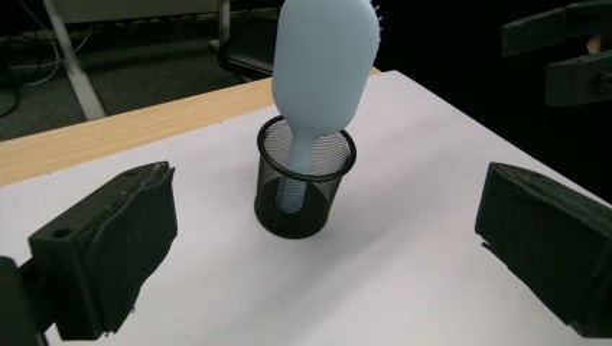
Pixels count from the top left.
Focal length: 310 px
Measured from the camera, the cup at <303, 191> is 27.3 centimeters away.
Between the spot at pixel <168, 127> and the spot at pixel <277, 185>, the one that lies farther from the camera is the spot at pixel <168, 127>.
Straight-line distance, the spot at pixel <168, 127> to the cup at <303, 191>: 26.5 centimeters.
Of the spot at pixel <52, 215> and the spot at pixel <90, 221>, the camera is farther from the spot at pixel <52, 215>.
